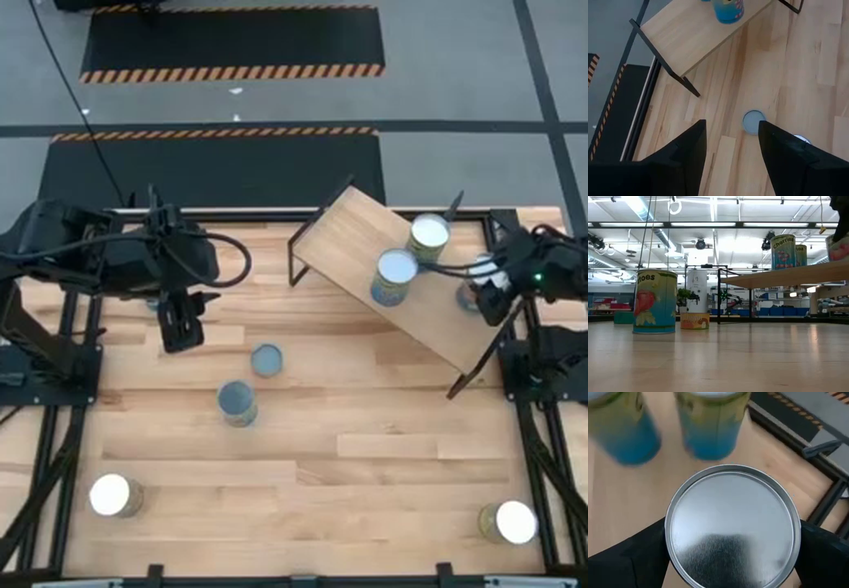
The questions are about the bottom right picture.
- Euclidean distance, fingertips → the can near column 732, row 526 in m?
- 0.016m
